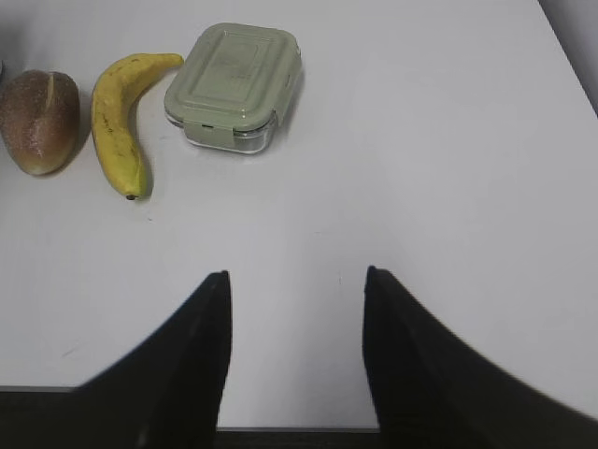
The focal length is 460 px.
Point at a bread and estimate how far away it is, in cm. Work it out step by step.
Position in the image: (37, 121)
Opposite edges: (40, 70), (40, 175)
Size in the image = 175 − 70 = 105 px
True size ≈ 9.9 cm
Depth = focal length × true size / size in the image = 460 × 9.9 / 105 = 43.4 cm
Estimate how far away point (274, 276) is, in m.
0.38
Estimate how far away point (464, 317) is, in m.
0.36
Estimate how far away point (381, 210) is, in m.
0.42
